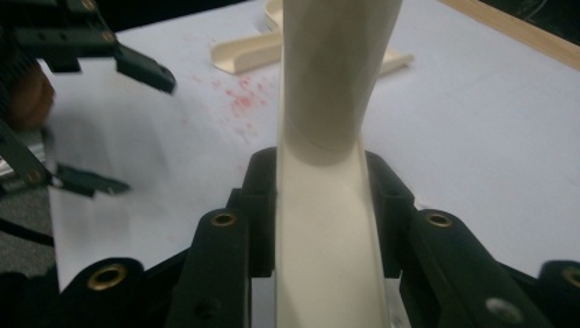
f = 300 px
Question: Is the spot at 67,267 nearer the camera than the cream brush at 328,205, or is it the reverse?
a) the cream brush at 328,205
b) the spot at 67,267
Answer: a

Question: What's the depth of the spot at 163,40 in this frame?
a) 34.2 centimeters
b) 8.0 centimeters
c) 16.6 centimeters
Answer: a

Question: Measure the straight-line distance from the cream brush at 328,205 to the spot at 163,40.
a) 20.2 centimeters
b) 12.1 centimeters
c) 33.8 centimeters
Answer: c

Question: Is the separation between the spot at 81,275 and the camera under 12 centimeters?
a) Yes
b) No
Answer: a

